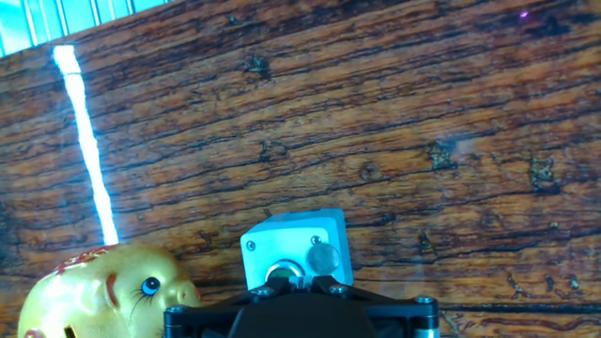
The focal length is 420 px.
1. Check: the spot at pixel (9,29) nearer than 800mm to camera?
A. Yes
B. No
A. Yes
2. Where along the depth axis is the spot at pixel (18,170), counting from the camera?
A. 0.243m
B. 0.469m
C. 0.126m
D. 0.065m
B. 0.469m
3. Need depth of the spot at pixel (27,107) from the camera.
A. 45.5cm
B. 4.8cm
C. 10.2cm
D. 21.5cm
A. 45.5cm
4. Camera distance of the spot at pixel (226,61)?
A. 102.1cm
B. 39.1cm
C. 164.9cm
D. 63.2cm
B. 39.1cm
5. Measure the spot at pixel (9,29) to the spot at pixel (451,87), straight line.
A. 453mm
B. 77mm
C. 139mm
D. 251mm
A. 453mm
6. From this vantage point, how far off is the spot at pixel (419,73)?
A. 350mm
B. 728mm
A. 350mm
